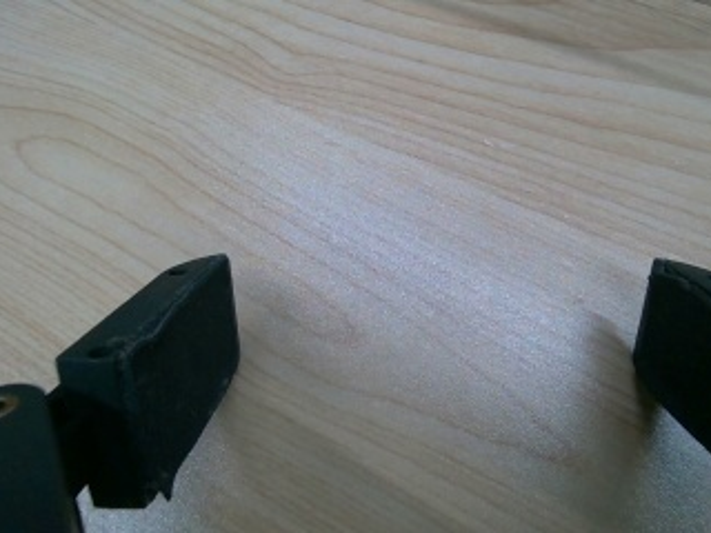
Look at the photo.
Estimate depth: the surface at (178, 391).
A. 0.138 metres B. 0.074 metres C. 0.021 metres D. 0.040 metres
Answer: B
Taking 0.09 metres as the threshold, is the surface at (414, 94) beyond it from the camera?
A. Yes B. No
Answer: A
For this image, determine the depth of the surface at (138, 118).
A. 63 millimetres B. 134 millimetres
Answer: B
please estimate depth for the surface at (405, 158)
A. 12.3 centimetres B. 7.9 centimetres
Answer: A
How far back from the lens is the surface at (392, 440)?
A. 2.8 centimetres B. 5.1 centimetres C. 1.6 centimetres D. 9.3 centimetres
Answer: D
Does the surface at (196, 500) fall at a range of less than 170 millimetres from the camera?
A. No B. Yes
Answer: B
